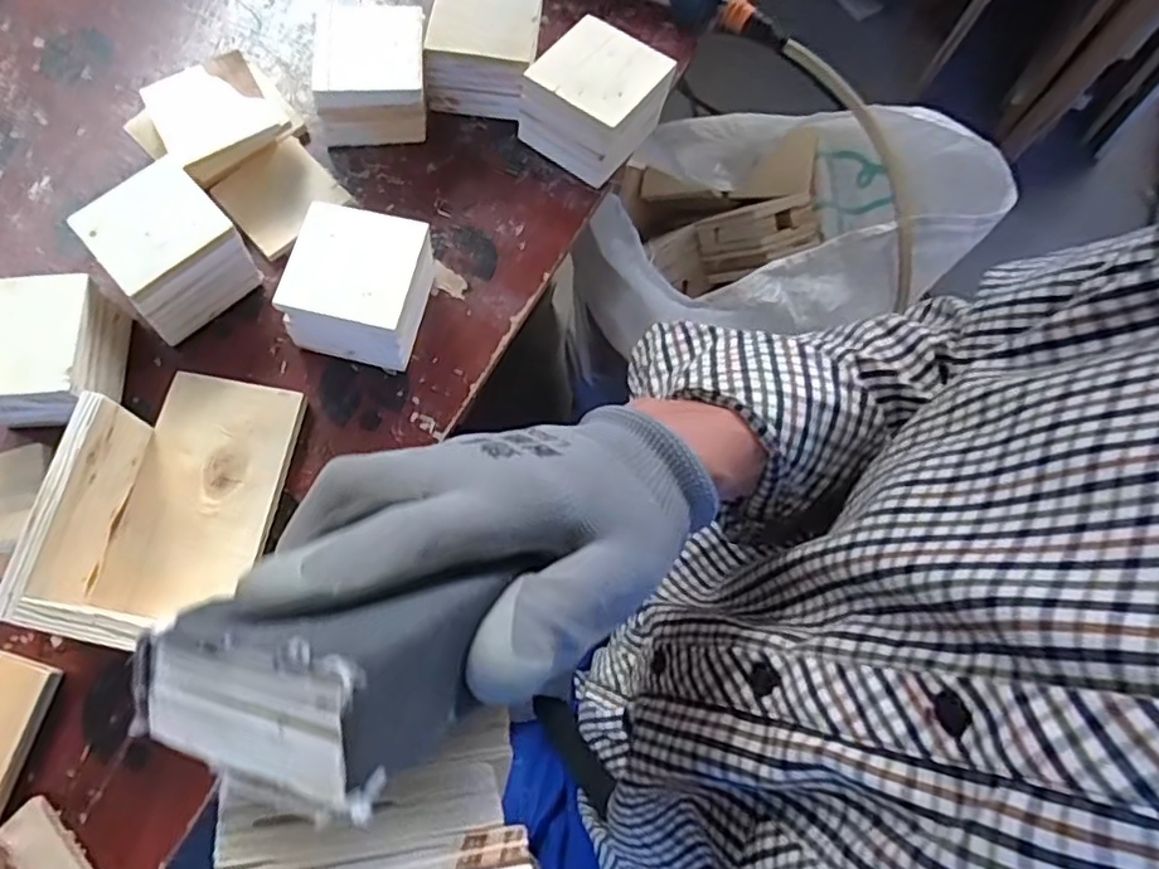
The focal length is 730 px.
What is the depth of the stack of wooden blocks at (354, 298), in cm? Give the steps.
Endpoints: (375, 212), (335, 359)
True size ≈ 11.6 cm
Size in pixels = √((375 - 335)² + (359 - 212)²) = 152 px
Distance = focal length · true size / size in pixels = 730 · 11.6 / 152 = 55.7 cm
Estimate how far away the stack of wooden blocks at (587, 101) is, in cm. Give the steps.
Endpoints: (633, 36), (548, 161)
True size ≈ 12.9 cm
Size in pixels = √((633 - 548)² + (161 - 36)²) = 151 px
Distance = focal length · true size / size in pixels = 730 · 12.9 / 151 = 62.4 cm
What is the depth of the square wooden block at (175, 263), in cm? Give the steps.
Endpoints: (120, 184), (219, 317)
True size ≈ 12.9 cm
Size in pixels = √((219 - 120)² + (317 - 184)²) = 166 px
Distance = focal length · true size / size in pixels = 730 · 12.9 / 166 = 56.7 cm
